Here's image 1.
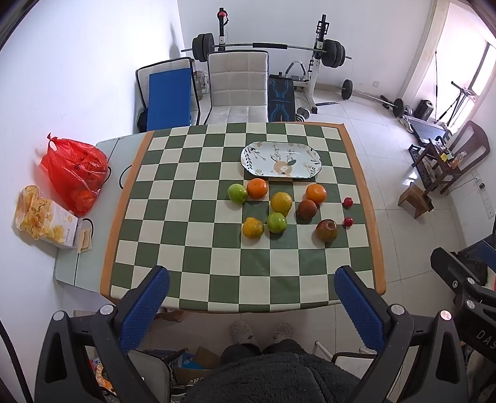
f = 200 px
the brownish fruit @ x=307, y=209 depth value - 54 centimeters.
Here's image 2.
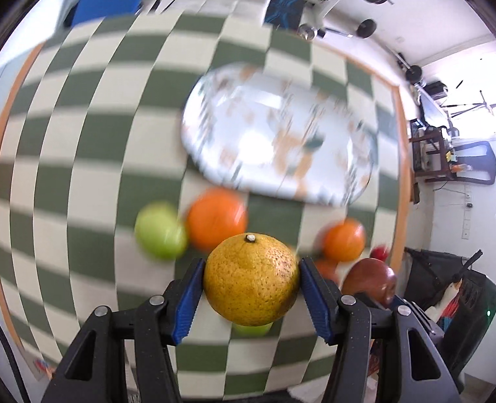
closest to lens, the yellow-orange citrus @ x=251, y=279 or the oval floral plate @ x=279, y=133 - The yellow-orange citrus.
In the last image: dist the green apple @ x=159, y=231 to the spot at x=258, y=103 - 19 centimeters.
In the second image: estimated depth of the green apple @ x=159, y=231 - 17 centimeters.
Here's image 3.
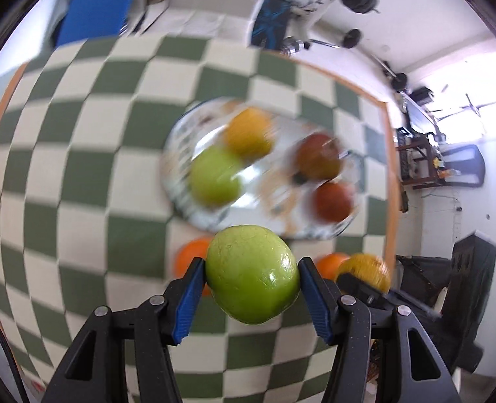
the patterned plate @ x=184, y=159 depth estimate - 21 centimeters.
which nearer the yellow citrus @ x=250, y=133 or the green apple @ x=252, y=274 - The green apple.
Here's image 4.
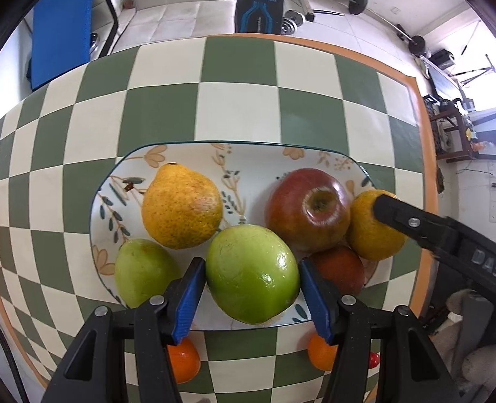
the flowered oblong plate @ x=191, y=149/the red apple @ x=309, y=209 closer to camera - The red apple.
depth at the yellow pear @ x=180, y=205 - 11 centimeters.
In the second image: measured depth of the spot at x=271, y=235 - 25 centimeters.
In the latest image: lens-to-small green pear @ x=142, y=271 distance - 11 centimeters.
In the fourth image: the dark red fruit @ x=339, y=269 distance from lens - 13 centimeters.
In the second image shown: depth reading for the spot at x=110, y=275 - 19 centimeters.
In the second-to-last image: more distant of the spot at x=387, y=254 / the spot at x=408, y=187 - The spot at x=408, y=187.
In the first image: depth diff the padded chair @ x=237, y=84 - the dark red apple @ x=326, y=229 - 69 centimeters.
